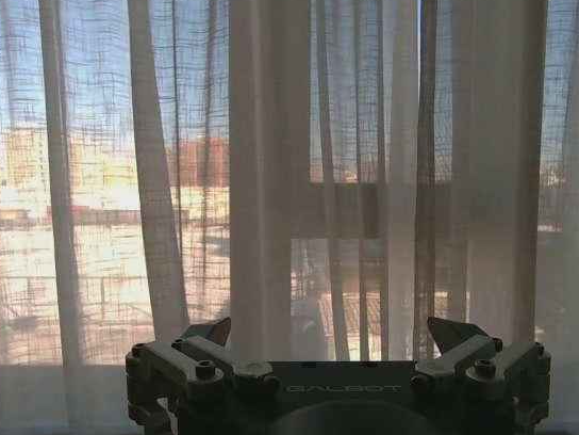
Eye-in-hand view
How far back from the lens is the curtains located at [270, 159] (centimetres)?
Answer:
249.7 centimetres
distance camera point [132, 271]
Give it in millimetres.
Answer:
2614 millimetres
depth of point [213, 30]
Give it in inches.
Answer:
97.4 inches
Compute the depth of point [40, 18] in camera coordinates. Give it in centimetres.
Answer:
255.2 centimetres
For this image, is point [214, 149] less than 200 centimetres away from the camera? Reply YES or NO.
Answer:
NO
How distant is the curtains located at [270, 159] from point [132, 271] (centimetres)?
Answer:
109.5 centimetres
